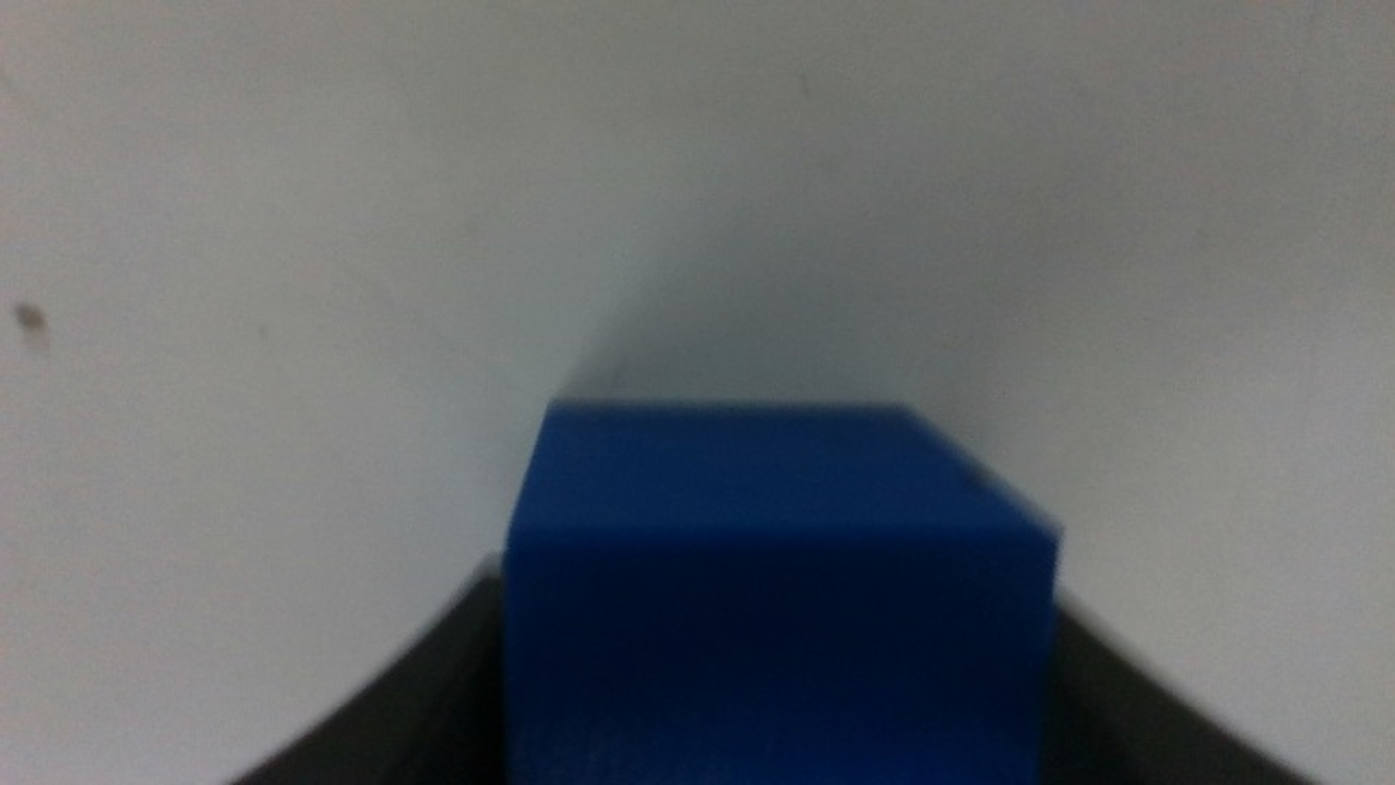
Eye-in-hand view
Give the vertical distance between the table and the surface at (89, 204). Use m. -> 0.000 m
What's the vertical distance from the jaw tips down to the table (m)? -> 0.029 m
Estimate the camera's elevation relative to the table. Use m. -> 0.139 m
